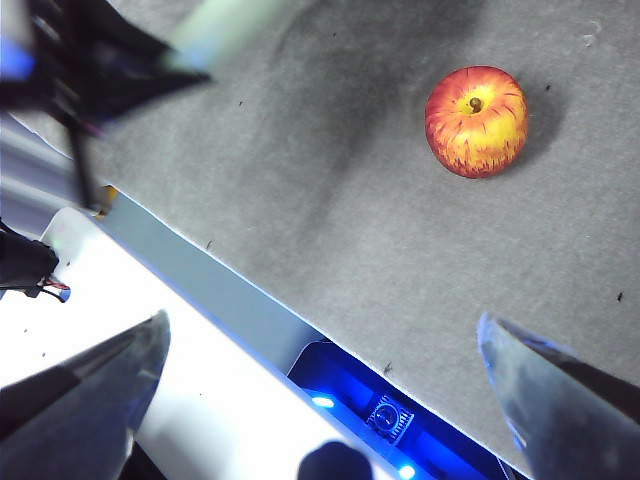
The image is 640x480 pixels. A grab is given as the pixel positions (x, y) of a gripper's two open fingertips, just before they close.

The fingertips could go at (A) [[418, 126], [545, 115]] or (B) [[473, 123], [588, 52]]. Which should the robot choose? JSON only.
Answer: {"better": "A", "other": "finger_hits_object"}

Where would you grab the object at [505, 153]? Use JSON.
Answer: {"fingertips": [[415, 148], [543, 107]]}

